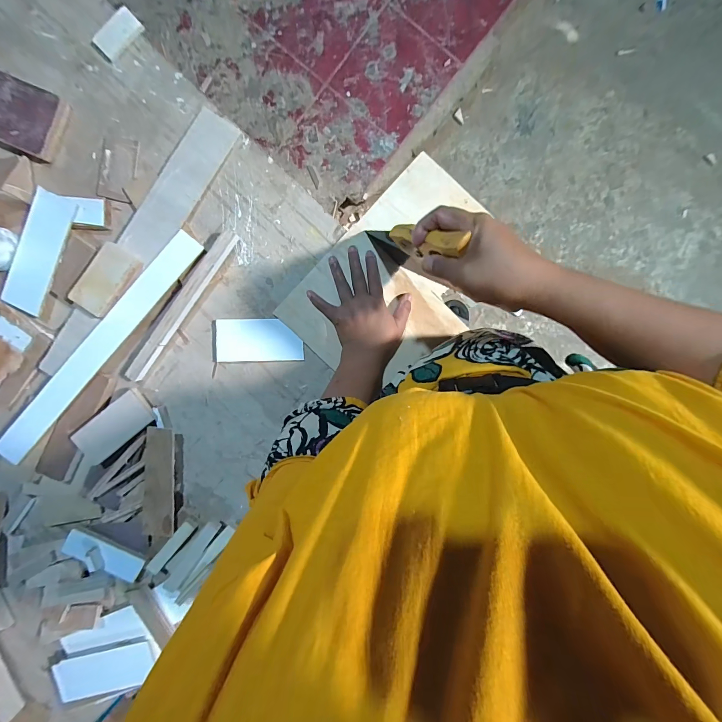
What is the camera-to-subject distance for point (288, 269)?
516 mm

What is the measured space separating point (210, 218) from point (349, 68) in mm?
866

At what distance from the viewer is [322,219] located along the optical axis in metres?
0.514

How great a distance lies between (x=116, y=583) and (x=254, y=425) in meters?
0.329

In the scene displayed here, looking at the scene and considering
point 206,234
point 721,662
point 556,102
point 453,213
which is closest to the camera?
point 721,662

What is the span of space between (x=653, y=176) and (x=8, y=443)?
5.886 ft

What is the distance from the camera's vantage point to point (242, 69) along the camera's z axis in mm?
1030

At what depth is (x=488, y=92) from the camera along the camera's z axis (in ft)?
3.624

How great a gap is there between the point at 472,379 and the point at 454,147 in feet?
3.694

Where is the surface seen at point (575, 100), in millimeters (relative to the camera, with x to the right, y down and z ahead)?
(707, -857, 1108)

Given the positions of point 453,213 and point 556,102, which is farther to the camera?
point 556,102

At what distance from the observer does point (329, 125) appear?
1040 millimetres

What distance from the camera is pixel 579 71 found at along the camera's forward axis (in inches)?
42.83

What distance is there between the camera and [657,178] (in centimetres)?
113.0

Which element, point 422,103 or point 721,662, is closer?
point 721,662

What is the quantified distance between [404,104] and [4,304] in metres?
1.090

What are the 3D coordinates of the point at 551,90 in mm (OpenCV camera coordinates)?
(625, -887, 1104)

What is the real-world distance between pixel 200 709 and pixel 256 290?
469mm

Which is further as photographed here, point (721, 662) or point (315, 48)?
point (315, 48)

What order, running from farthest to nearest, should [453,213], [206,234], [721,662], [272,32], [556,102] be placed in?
[556,102] → [272,32] → [206,234] → [453,213] → [721,662]

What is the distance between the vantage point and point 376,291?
0.504 m

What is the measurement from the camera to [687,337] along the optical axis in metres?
0.234

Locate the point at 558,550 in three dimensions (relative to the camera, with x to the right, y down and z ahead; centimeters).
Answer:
(8.3, 8.0, 14.2)
